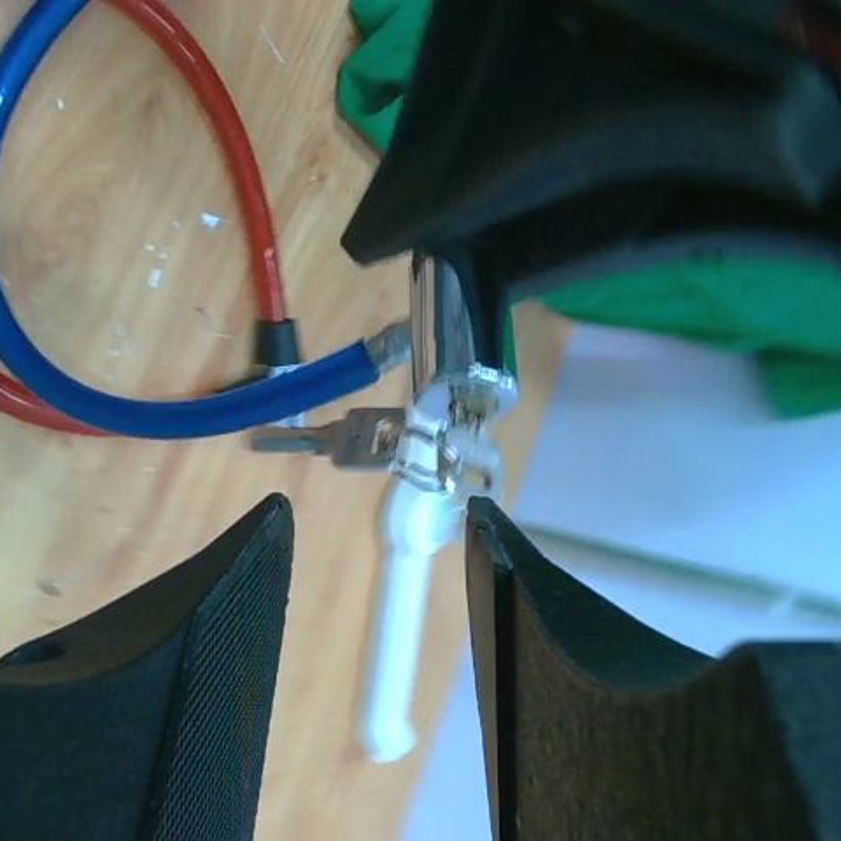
fingertips to the key near (358, 438) ... 34 millimeters
